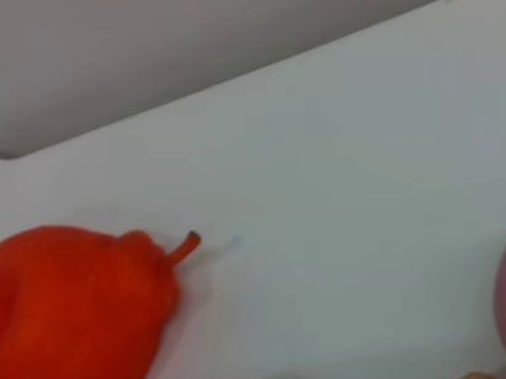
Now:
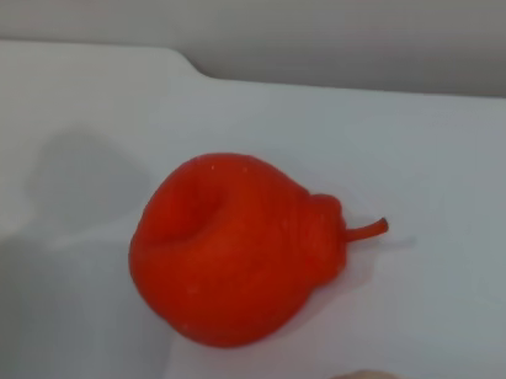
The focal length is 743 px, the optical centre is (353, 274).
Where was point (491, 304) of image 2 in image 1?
[321, 268]
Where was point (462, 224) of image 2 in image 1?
[274, 203]
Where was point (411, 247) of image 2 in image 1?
[237, 245]
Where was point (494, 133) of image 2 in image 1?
[276, 103]
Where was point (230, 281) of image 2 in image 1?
[58, 357]
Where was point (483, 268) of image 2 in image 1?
[304, 237]
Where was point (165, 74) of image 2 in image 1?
out of view
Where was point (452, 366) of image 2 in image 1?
[304, 342]
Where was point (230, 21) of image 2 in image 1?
[7, 101]
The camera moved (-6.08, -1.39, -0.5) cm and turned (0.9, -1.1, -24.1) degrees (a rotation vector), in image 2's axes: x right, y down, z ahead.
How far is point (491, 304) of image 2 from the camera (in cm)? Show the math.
In image 1: (321, 268)
Lens distortion: small
Without the rotation = (321, 268) rotated by (-0.9, 1.1, 24.1) degrees = (338, 270)
Disparity in x = 338 - 491 = -153 px
Pixels from centre = 338 - 353 = -15 px
Depth = (focal length * move right - pixels from centre * move ahead) / disparity = (743 * (-6.08) - (-15) * (-0.5)) / (-153) = (-4517.44 - 7.5) / (-153) = -4524.94 / (-153) = 29.6 cm
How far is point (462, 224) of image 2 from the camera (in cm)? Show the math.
In image 1: (274, 203)
Lens distortion: small
Without the rotation = (274, 203) rotated by (-0.9, 1.1, 24.1) degrees = (321, 191)
Disparity in x = 321 - 462 = -141 px
Pixels from centre = 321 - 353 = -32 px
Depth = (focal length * move right - pixels from centre * move ahead) / disparity = (743 * (-6.08) - (-32) * (-0.5)) / (-141) = (-4517.44 - 16) / (-141) = -4533.44 / (-141) = 32.2 cm
